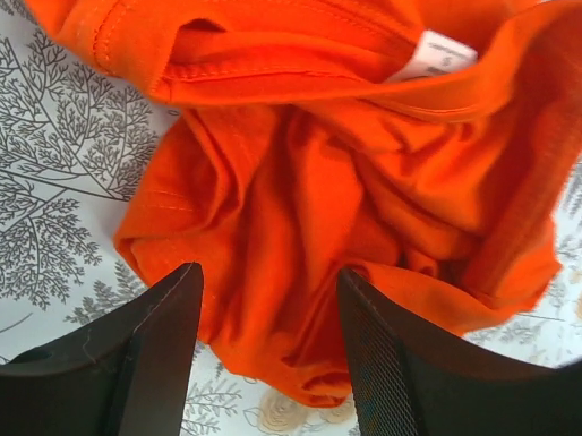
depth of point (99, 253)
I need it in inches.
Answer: ~7.1 inches
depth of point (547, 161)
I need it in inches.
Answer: ~7.4 inches
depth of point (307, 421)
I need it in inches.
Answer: ~10.6 inches
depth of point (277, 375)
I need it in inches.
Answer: ~8.6 inches
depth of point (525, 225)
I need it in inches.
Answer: ~7.9 inches
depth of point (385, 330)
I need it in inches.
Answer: ~3.5 inches
